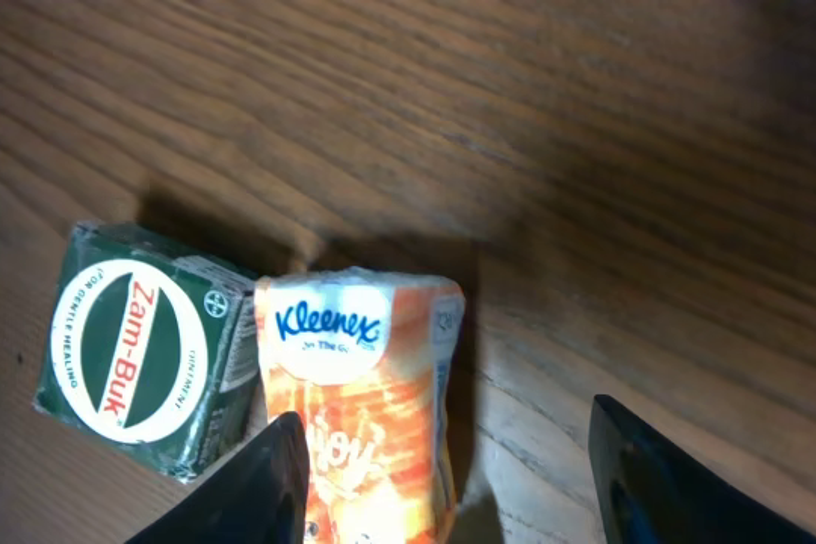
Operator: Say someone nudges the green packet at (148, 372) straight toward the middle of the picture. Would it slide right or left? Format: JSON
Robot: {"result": "right"}
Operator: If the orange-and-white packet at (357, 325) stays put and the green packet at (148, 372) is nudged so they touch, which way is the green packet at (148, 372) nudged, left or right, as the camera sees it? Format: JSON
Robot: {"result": "right"}
